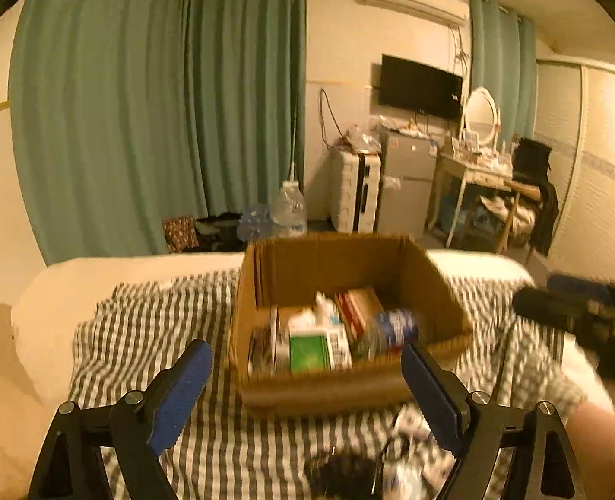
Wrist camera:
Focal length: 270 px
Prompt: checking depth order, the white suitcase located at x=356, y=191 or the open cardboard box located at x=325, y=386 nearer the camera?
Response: open cardboard box

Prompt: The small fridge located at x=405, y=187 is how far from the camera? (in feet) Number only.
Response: 5.7

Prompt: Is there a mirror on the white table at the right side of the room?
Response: Yes, an oval mirror stands on the white table.

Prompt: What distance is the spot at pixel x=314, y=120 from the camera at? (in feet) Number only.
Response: 6.2

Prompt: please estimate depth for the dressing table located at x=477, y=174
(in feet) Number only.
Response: 5.3

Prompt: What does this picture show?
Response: An open cardboard box holding assorted items sits on a checked cloth in front of robot gripper jaws, with green curtains, a wall-mounted screen and furniture in the room behind.

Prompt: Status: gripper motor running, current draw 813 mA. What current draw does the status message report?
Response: The status message reports a current draw of 813 mA.

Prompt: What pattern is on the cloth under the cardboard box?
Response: It has a dark and white checked pattern.

